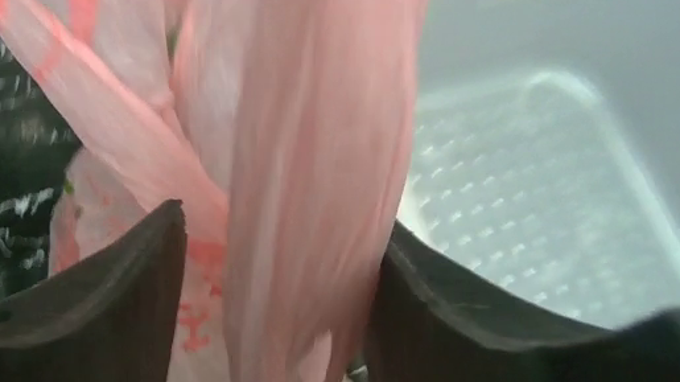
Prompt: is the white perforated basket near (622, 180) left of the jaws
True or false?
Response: false

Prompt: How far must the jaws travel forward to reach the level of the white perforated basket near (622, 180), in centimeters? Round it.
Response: around 17 centimeters

